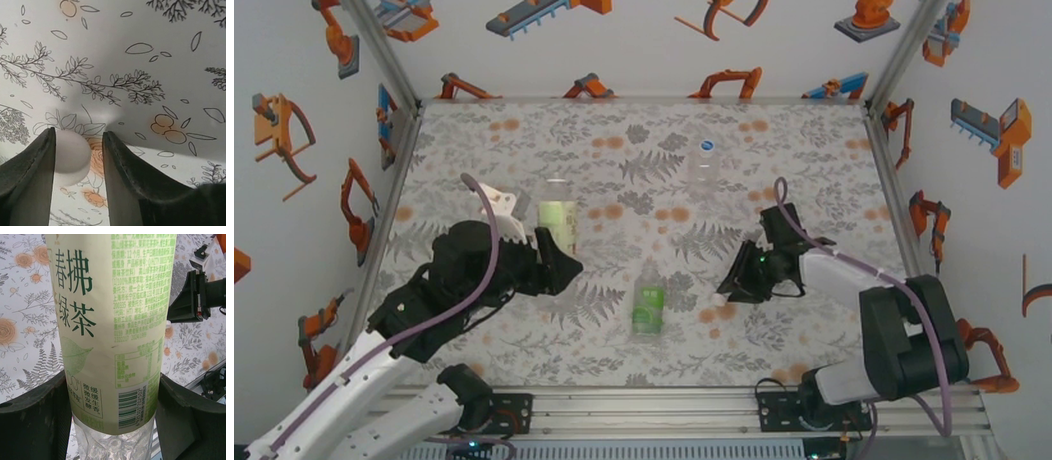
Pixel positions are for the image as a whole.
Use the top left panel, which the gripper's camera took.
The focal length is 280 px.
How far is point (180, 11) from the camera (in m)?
0.09
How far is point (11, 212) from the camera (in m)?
0.06
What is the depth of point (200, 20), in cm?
8.7
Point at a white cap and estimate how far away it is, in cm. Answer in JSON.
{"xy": [70, 158], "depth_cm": 15.0}
